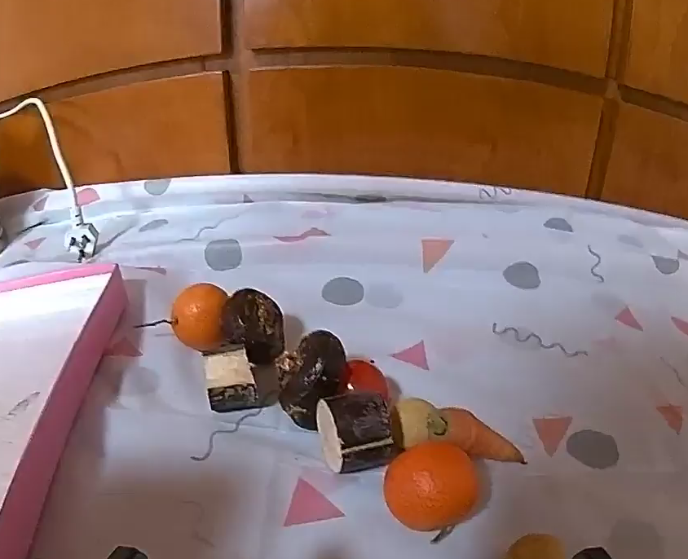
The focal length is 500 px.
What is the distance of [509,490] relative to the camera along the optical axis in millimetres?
207

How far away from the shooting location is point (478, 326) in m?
0.330

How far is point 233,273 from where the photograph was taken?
0.379 m

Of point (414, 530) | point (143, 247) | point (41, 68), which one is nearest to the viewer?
point (414, 530)

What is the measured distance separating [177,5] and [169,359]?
0.375m

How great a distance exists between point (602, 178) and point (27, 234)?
25.04 inches

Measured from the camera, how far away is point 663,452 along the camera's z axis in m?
0.224

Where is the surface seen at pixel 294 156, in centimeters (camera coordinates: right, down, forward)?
(-5.2, -13.2, 52.2)

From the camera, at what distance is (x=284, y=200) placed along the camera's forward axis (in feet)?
1.611

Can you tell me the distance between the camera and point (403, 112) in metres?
0.491

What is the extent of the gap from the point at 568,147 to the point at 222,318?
0.404 metres

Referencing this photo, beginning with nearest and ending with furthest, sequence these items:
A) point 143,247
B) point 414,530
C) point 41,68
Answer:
point 414,530
point 143,247
point 41,68

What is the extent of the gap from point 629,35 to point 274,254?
422mm

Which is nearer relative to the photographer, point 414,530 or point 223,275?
point 414,530

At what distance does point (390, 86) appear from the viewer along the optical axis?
0.481 metres

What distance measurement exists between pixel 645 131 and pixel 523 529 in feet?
1.528

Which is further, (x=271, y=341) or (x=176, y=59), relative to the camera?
(x=176, y=59)

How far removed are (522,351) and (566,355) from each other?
3.1 centimetres

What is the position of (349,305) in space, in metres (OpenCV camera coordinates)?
(0.004, 0.018, 0.347)

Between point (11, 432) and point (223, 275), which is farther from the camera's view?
point (223, 275)

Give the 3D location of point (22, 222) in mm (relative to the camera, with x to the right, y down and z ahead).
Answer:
(-375, -89, 506)

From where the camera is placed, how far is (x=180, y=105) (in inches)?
19.57

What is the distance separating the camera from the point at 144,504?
0.631 feet
